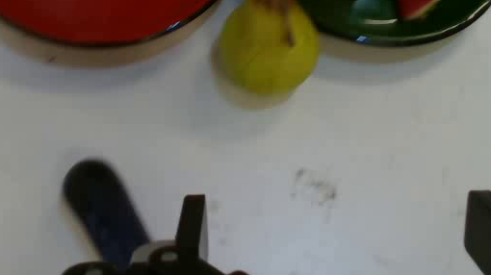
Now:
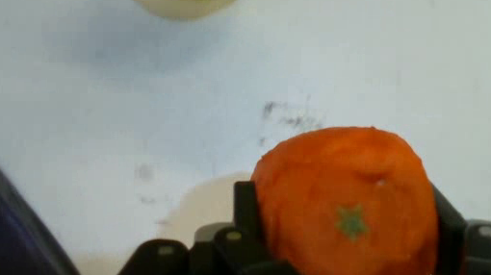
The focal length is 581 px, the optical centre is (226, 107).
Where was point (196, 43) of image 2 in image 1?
[258, 125]
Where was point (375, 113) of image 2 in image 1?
[375, 184]
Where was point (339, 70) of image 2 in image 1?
[352, 153]
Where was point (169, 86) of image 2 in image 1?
[238, 150]
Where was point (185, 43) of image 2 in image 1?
[251, 124]
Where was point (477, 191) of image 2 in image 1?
[444, 246]
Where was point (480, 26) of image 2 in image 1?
[452, 134]
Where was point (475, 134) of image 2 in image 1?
[445, 206]
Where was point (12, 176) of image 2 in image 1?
[132, 195]
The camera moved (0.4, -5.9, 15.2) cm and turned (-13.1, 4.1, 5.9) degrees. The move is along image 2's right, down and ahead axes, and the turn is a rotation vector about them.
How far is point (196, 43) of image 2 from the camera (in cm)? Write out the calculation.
Match in image 1: (258, 125)
Lens distortion: small
With the camera's turn undone = (258, 125) rotated by (13.1, -4.1, -5.9) degrees = (211, -10)
Disparity in y = -10 − 43 = -53 px
Pixels from centre = -10 − 107 = -117 px
Depth = (focal length × move down − pixels from centre × move ahead) ÷ disparity = (581 × (-5.9) − (-117) × 15.2) ÷ (-53) = (-3427.9 − (-1778.4)) ÷ (-53) = -1649.5 ÷ (-53) = 31.1 cm
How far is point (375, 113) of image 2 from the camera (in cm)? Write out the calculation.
Match in image 1: (375, 184)
Lens distortion: small
With the camera's turn undone = (375, 184) rotated by (13.1, -4.1, -5.9) degrees = (331, 37)
Disparity in y = 37 − 113 = -76 px
Pixels from centre = 37 − 107 = -70 px
Depth = (focal length × move down − pixels from centre × move ahead) ÷ disparity = (581 × (-5.9) − (-70) × 15.2) ÷ (-76) = (-3427.9 − (-1064)) ÷ (-76) = -2363.9 ÷ (-76) = 31.1 cm
